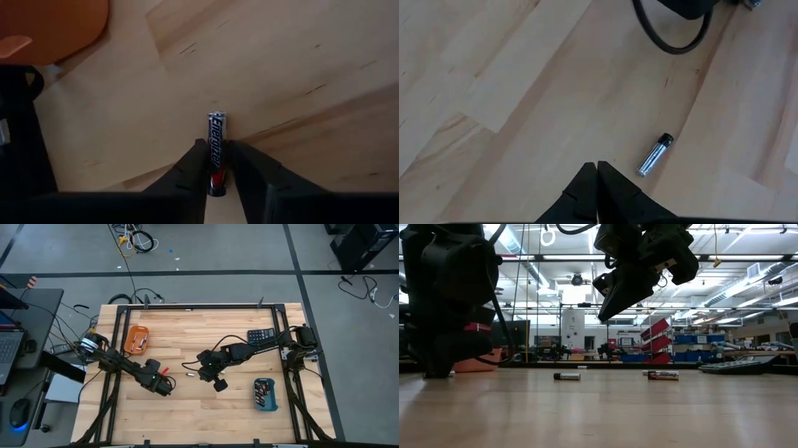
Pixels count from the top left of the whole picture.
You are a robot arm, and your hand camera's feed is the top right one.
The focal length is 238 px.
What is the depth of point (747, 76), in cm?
23.3
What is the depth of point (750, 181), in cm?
20.3
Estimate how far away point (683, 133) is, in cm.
21.3
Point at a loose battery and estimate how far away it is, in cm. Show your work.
Location: (654, 153)
Edges: (639, 175), (670, 134)
Size in the image = sqrt((670 - 639)^2 + (175 - 134)^2) = 51 px
True size: about 4.4 cm
Depth = focal length * true size / size in the image = 238 * 4.4 / 51 = 20.5 cm
